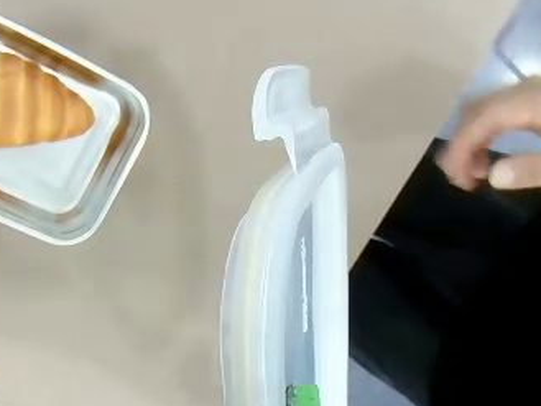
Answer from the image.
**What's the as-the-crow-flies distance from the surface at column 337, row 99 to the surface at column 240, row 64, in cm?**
Approximately 10.1 cm.

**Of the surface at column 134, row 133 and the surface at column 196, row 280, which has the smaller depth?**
The surface at column 134, row 133.

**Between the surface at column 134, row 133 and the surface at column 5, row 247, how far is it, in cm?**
Approximately 14.3 cm.

